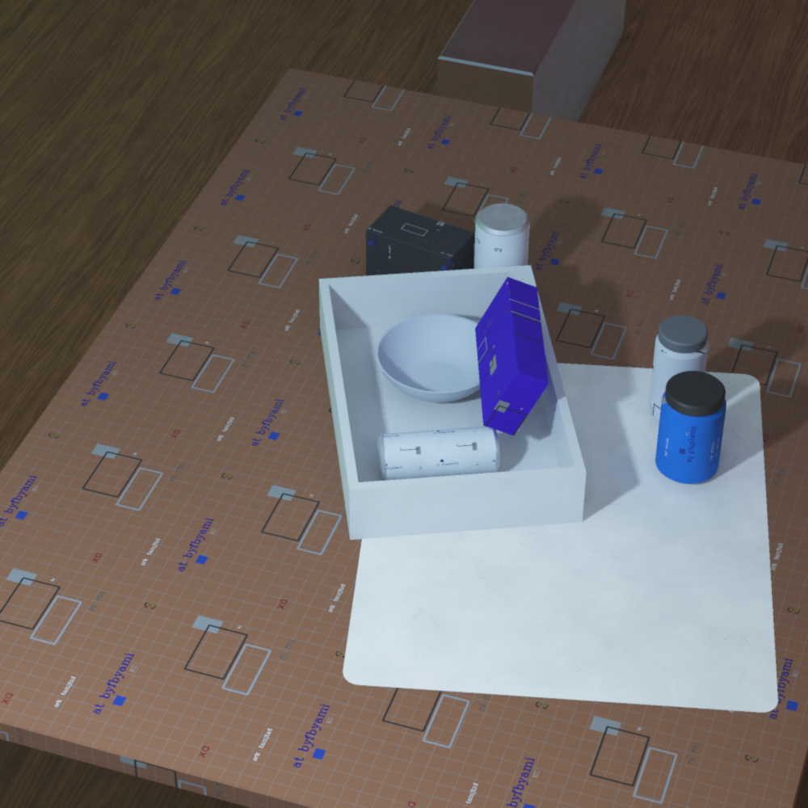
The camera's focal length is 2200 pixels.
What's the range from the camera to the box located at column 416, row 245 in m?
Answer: approximately 2.72 m
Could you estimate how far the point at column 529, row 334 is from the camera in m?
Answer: approximately 2.50 m
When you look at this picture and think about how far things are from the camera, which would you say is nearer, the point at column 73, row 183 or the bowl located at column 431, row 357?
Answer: the bowl located at column 431, row 357
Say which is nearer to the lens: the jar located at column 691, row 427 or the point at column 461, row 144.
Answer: the jar located at column 691, row 427
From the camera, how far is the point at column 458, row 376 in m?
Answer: approximately 2.63 m
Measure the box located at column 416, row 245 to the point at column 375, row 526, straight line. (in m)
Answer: approximately 0.45 m
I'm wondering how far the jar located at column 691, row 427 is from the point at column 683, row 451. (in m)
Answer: approximately 0.04 m
